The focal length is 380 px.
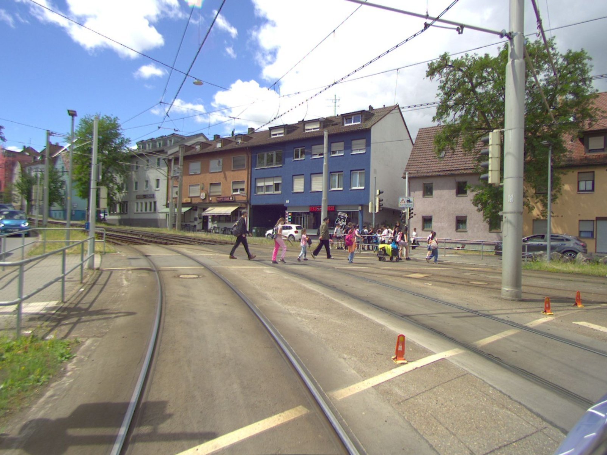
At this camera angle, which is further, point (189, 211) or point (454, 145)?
point (189, 211)

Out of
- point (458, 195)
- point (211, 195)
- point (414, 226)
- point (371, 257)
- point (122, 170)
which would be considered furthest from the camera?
point (122, 170)

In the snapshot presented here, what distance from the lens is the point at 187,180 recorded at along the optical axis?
157 feet

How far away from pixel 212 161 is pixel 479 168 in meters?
30.0

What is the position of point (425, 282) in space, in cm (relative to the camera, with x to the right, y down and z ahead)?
(304, 132, 943)

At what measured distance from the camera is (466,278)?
10.8 meters

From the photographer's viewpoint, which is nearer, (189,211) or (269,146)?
(269,146)

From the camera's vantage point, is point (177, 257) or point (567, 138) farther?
point (567, 138)

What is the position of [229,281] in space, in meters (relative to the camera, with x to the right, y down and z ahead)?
(-1.68, 1.17, 8.54)

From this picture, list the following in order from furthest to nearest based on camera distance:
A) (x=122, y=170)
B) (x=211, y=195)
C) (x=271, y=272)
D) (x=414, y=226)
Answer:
(x=122, y=170) → (x=211, y=195) → (x=414, y=226) → (x=271, y=272)

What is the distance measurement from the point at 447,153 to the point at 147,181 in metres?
41.2

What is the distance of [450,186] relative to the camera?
29.4m

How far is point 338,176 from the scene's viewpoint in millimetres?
35371

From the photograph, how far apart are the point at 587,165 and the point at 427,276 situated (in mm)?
20995

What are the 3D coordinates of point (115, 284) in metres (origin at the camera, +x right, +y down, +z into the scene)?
(-4.02, 1.16, 8.02)

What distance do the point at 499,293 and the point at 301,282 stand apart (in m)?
4.32

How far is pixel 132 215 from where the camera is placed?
54.8 m

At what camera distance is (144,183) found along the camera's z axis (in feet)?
176

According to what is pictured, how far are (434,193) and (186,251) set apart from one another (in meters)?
21.6

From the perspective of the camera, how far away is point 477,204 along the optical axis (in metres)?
28.3

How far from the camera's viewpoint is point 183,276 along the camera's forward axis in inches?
361

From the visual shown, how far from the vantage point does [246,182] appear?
4207 centimetres

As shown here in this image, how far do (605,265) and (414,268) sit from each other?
7.53 metres
